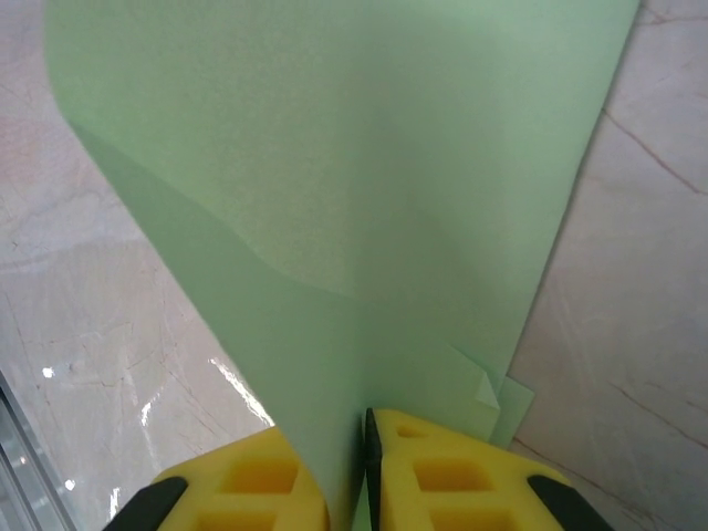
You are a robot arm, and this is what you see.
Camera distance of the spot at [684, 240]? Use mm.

63 mm

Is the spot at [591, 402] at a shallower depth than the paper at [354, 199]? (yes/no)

Yes

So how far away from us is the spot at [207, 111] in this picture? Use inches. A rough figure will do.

4 in

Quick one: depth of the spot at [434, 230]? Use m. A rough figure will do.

0.08 m

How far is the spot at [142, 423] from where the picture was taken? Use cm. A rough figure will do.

15 cm

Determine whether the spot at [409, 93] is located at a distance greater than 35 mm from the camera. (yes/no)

Yes

